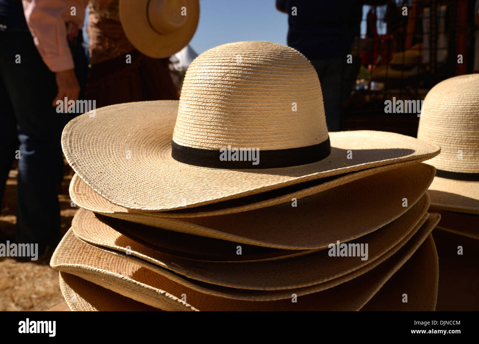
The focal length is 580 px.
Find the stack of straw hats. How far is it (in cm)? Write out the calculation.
Pixel: (249, 202)
Opposite edges: (71, 188), (439, 216)
Span in pixels = sqrt((439 - 71)^2 + (216 - 188)^2) = 369 px
Real span ≈ 42.0 cm
Distance from the camera = focal length * real span / span in pixels = 580 * 42.0 / 369 = 66.0 cm
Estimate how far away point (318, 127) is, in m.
0.702
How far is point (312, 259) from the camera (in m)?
0.653
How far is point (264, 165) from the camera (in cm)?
66.5
